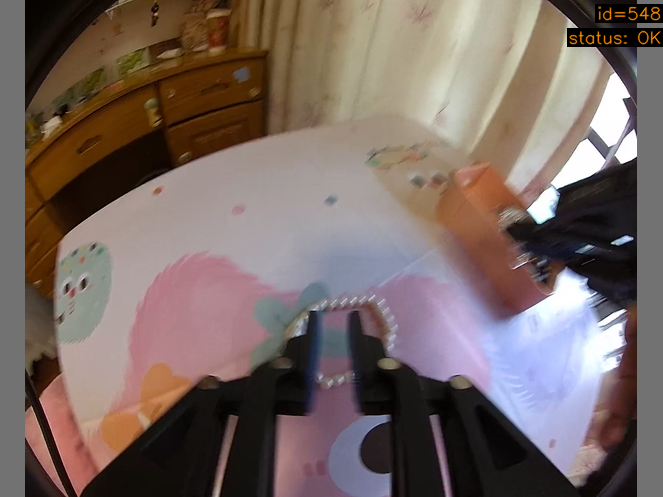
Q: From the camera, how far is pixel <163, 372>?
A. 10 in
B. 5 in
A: B.
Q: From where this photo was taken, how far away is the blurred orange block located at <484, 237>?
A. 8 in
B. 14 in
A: A.
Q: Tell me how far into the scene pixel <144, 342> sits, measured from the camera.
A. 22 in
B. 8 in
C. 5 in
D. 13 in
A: C.
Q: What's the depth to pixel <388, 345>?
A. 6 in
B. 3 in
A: A.
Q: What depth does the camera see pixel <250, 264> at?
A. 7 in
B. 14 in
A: A.
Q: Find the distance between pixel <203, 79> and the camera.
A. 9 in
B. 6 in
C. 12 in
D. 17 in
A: D.
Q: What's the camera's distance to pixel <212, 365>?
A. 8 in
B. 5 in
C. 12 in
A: B.
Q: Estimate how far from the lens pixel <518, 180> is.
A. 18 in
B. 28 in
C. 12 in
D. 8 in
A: C.
